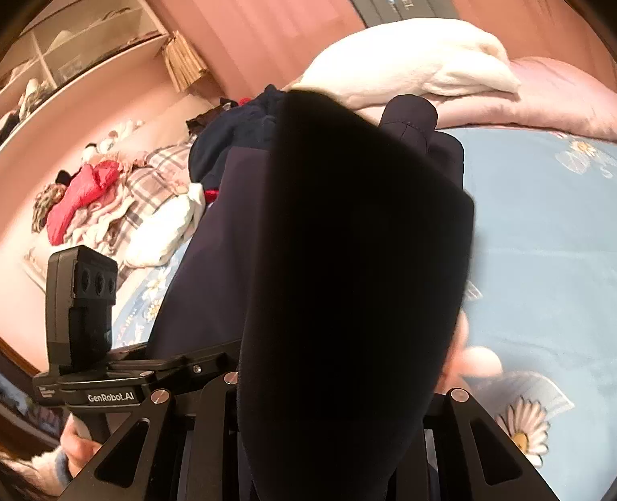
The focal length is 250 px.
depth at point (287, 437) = 4.5 cm.
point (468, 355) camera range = 13.5 cm.
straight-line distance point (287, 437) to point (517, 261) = 22.2 cm.
